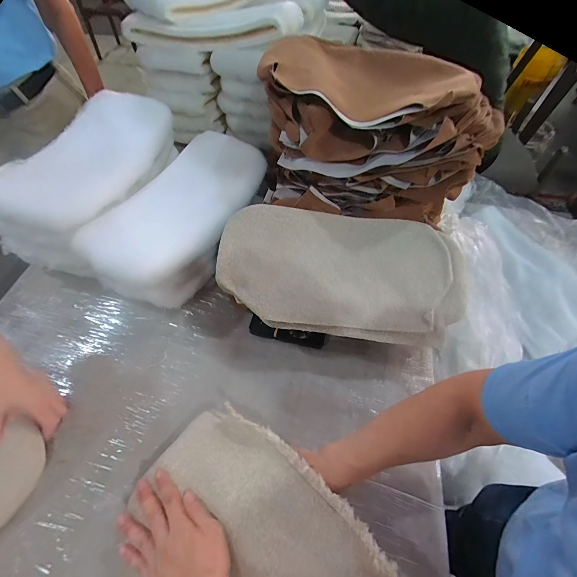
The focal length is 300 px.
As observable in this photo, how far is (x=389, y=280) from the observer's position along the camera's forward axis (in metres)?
0.600

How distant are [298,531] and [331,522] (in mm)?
47

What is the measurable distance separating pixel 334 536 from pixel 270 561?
0.090 meters

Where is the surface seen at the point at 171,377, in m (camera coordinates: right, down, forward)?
(-0.238, 0.182, 0.609)

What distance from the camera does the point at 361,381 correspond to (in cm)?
59.7

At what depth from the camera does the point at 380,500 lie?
1.603 ft

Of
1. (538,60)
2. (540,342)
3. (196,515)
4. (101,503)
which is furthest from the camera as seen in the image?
(538,60)

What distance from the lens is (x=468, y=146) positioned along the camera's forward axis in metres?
0.588

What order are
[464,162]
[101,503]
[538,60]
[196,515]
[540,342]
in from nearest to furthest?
1. [196,515]
2. [101,503]
3. [464,162]
4. [540,342]
5. [538,60]

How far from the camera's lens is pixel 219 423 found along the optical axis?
1.681 ft

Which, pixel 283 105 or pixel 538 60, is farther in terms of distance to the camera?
pixel 538 60

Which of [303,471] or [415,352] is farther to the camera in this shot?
[415,352]

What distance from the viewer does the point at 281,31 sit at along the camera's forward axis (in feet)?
2.338

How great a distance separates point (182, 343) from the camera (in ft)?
2.111

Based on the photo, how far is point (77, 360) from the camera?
0.629m

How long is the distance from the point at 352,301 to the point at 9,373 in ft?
1.970

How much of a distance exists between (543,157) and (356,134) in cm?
200.0

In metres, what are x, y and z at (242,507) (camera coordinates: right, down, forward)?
(-0.065, 0.311, 0.424)

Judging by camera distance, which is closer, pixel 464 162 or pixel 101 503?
pixel 101 503

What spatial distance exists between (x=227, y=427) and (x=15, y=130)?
100.6cm

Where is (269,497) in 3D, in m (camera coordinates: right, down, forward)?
(-0.026, 0.297, 0.426)

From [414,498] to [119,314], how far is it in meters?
0.693

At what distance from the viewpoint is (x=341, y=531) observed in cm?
40.4
